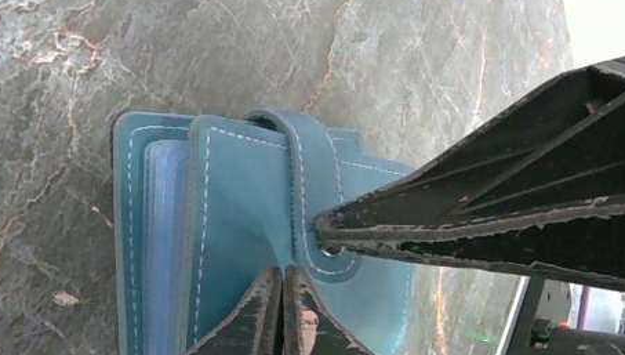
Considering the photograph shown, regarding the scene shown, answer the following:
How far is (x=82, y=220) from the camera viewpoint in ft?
0.419

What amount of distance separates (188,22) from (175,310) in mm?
74

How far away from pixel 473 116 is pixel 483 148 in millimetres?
180

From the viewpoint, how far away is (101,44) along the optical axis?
0.133 meters

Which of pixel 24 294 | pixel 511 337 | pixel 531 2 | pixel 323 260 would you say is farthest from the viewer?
pixel 531 2

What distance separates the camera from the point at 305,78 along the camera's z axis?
0.198 metres

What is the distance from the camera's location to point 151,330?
0.440 feet

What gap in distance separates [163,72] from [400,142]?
0.130 metres

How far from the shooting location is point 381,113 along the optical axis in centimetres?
24.1

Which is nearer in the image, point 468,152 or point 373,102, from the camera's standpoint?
point 468,152

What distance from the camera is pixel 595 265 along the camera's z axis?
10.9 centimetres

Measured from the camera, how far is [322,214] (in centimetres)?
15.8

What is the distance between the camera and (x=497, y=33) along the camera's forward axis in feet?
1.174

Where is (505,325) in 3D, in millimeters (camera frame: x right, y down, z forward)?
(117, 90, 364)

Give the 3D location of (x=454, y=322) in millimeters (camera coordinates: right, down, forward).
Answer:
(71, 72, 298)

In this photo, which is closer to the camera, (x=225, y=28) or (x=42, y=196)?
(x=42, y=196)

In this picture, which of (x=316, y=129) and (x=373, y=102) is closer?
(x=316, y=129)

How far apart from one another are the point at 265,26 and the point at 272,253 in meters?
0.072

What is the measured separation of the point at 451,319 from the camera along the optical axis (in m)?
0.296

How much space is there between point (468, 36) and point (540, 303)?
186 millimetres

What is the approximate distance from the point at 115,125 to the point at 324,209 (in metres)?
0.060

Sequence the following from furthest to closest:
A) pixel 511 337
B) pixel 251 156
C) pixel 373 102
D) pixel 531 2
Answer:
pixel 531 2 → pixel 511 337 → pixel 373 102 → pixel 251 156

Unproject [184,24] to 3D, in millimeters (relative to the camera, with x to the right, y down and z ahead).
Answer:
(-33, -39, 154)
